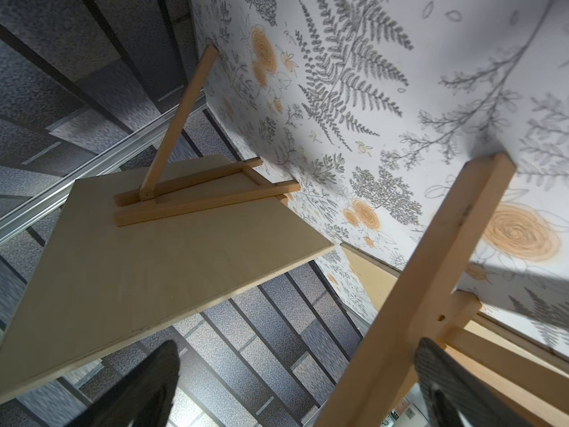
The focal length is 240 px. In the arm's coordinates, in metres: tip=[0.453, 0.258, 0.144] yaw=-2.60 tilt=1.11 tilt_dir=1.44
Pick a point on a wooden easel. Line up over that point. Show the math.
Wooden easel: at (139, 205)
Going straight down, the gripper lands at: (452, 203)
Error right in the picture ≈ -0.262 m
Error up in the picture ≈ -0.228 m
Picture right, in the arm's axes = (cos(yaw), sin(yaw)) = (cos(-2.60), sin(-2.60)) = (-0.857, -0.516)
Picture up, in the arm's axes = (-sin(yaw), cos(yaw)) = (0.516, -0.857)
Move = error right × picture right + error up × picture up = -0.262 × (-0.857, -0.516) + (-0.228) × (0.516, -0.857) = (0.107, 0.331) m
New position = tip + move = (0.453, 0.258) + (0.107, 0.331) = (0.560, 0.589) m
Length of the move = √(0.107² + 0.331²) = 0.348 m
Already lined up (within 0.02 m)? 0.348 ≥ 0.02, so no
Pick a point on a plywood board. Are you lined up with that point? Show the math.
Plywood board: at (120, 280)
Going straight down, the gripper lands at: (452, 203)
Error right in the picture ≈ -0.138 m
Error up in the picture ≈ -0.136 m
Picture right, in the arm's axes = (cos(yaw), sin(yaw)) = (cos(-2.60), sin(-2.60)) = (-0.857, -0.516)
Picture up, in the arm's axes = (-sin(yaw), cos(yaw)) = (0.516, -0.857)
Move = error right × picture right + error up × picture up = -0.138 × (-0.857, -0.516) + (-0.136) × (0.516, -0.857) = (0.048, 0.188) m
New position = tip + move = (0.453, 0.258) + (0.048, 0.188) = (0.501, 0.446) m
Length of the move = √(0.048² + 0.188²) = 0.194 m
Lined up (within 0.02 m)? 0.194 ≥ 0.02, so no
